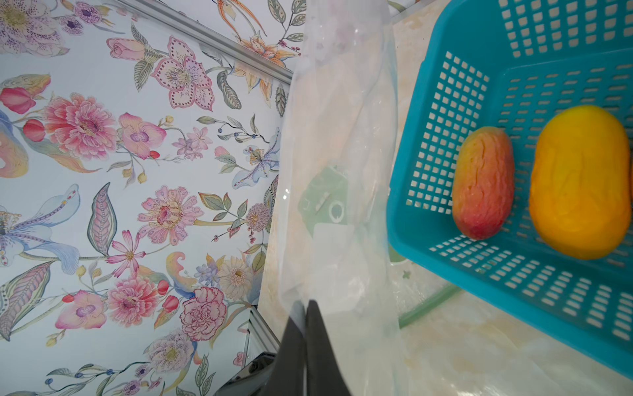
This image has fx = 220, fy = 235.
How far away from the viewer does the reddish-orange mango @ (482, 185) sit? (Unit: mm) Answer in JSON.
=> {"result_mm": 226}
How long is it, the reddish-orange mango @ (482, 185)? (Unit: mm) Answer in JSON.
=> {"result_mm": 114}
